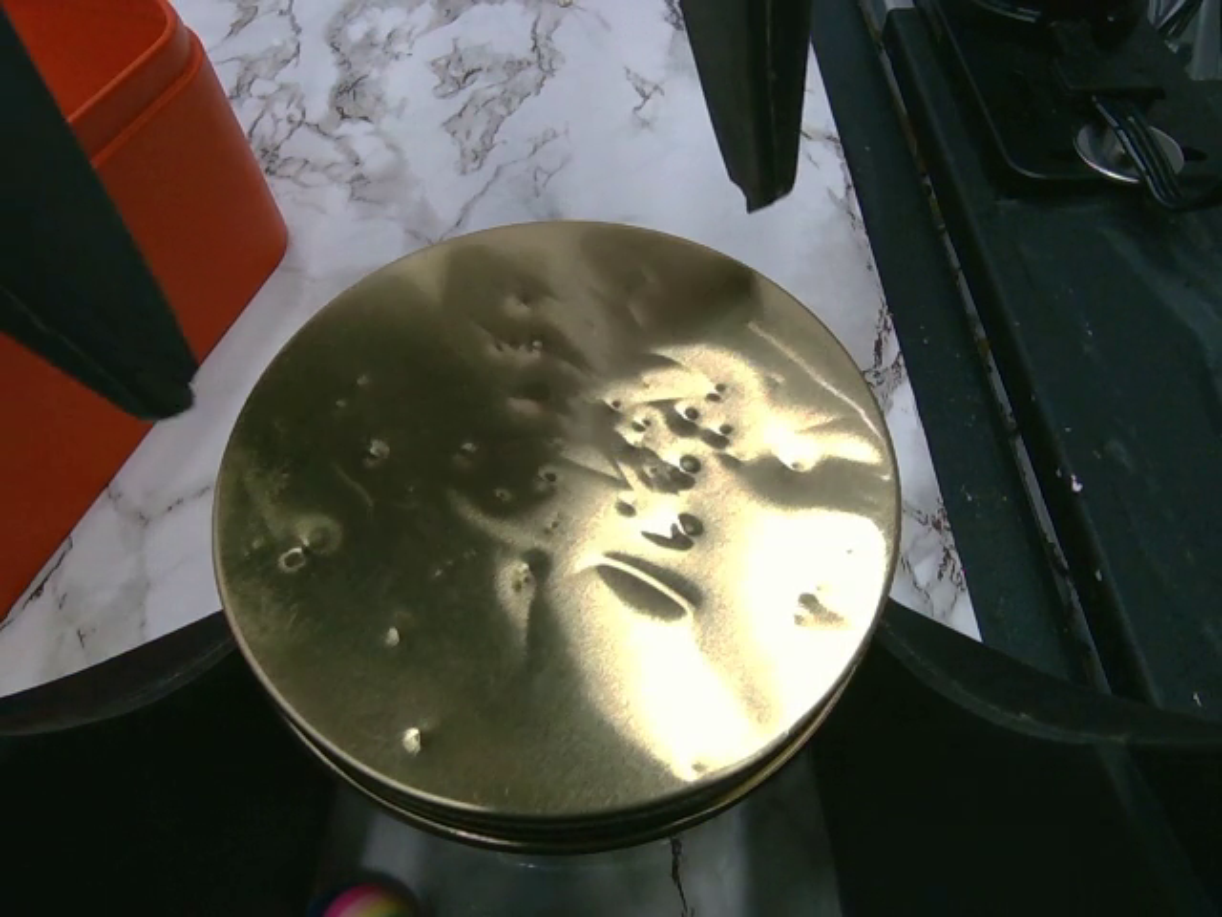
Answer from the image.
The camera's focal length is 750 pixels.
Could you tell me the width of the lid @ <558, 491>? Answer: 7.8 centimeters
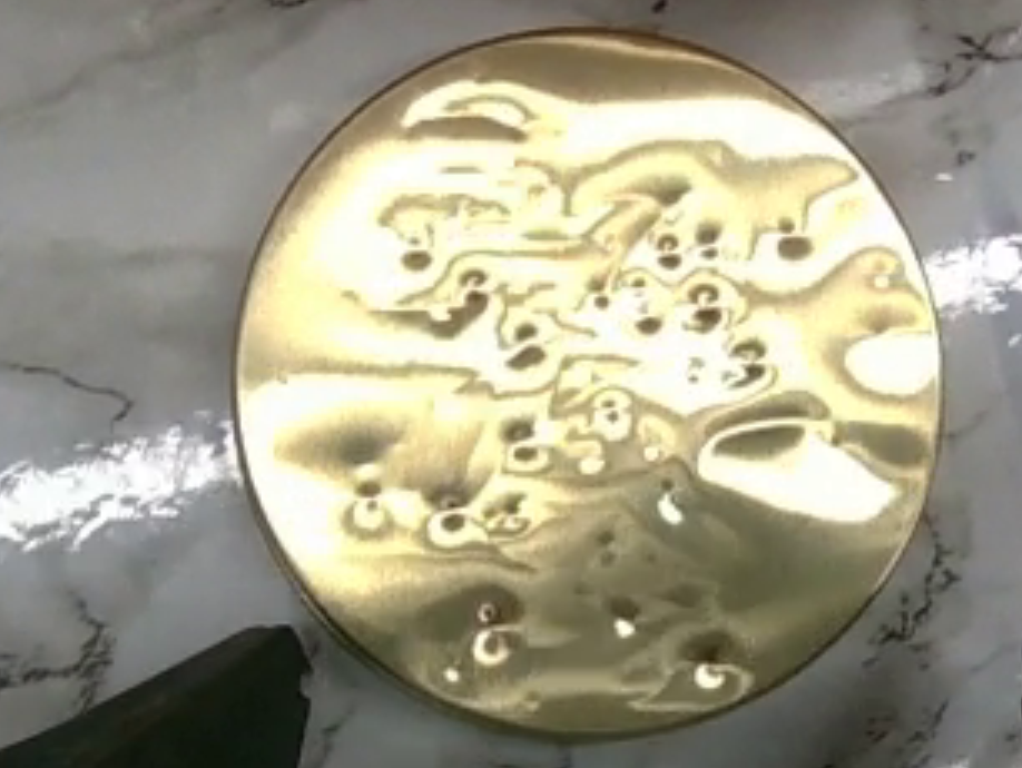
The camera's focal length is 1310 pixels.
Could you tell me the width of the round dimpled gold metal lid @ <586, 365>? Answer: 8.2 centimeters
